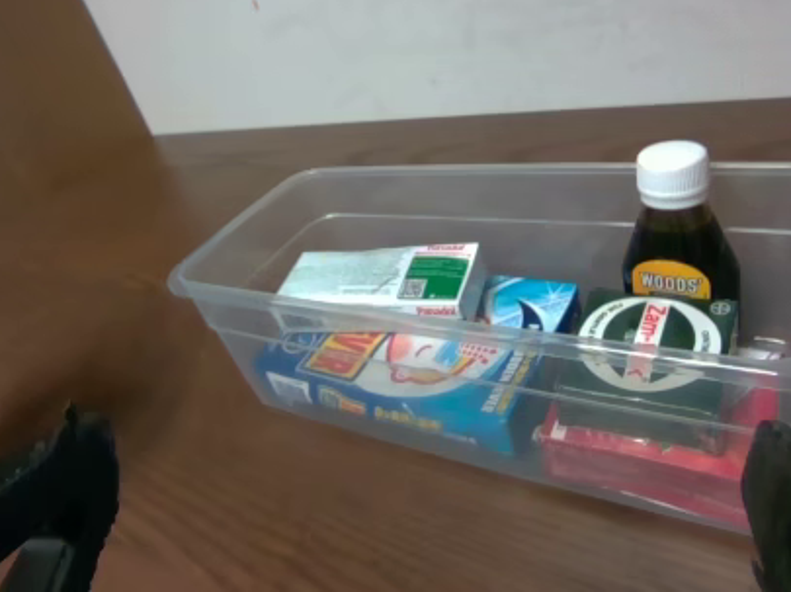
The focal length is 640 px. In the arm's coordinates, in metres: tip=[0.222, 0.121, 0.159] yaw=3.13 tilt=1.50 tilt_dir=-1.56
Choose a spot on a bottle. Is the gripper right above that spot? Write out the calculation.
Bottle: at (676, 251)
Spot straight below the gripper: below the image
Offset right in the image ~ 0.084 m
Offset up in the image ~ 0.180 m
Image right, in the arm's axes = (cos(yaw), sin(yaw)) = (cos(3.13), sin(3.13)) = (-1.000, 0.012)
Image up, in the arm's axes = (-sin(yaw), cos(yaw)) = (-0.012, -1.000)
Move = offset right * image right + offset up * image up = 0.084 * (-1.000, 0.012) + 0.180 * (-0.012, -1.000) = (-0.086, -0.179) m
New position = tip + move = (0.222, 0.121) + (-0.086, -0.179) = (0.136, -0.058) m
Length of the move = sqrt((-0.086)**2 + (-0.179)**2) = 0.199 m
Lined up (within 0.02 m)? 0.199 >= 0.02, so no
